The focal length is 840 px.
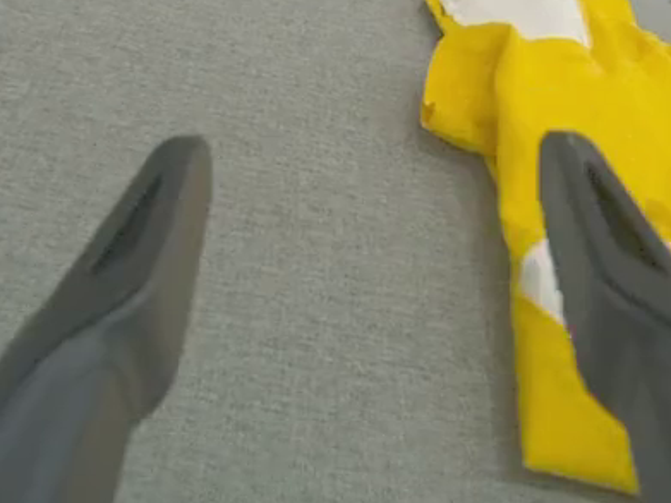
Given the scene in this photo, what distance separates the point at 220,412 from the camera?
21.3cm

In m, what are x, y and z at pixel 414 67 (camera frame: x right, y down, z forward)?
(0.032, -0.073, 0.326)

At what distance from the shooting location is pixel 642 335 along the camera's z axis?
81 millimetres

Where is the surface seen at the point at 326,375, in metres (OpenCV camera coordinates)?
(-0.002, 0.031, 0.227)

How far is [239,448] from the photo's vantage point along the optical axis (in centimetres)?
20.9

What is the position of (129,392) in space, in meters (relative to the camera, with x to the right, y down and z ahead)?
(-0.020, 0.014, 0.087)

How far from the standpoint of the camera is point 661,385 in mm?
78

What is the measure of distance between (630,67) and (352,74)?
0.132m

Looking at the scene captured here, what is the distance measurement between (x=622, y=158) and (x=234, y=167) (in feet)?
0.462

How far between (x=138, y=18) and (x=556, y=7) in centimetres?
17.4

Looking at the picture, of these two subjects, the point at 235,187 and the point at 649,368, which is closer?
the point at 649,368

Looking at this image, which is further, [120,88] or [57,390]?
[120,88]

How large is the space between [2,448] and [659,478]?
0.056 m

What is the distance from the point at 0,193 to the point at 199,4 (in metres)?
0.123

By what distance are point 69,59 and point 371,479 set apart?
170mm

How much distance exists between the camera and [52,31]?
11.37 inches

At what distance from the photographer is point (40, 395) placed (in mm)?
77

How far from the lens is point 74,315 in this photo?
85 mm

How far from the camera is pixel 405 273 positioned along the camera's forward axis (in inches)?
9.97

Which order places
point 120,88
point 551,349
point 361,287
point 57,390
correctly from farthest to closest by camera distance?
point 120,88, point 361,287, point 551,349, point 57,390

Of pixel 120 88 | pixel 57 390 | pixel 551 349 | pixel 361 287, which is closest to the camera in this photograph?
pixel 57 390

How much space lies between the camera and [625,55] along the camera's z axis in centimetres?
36.8
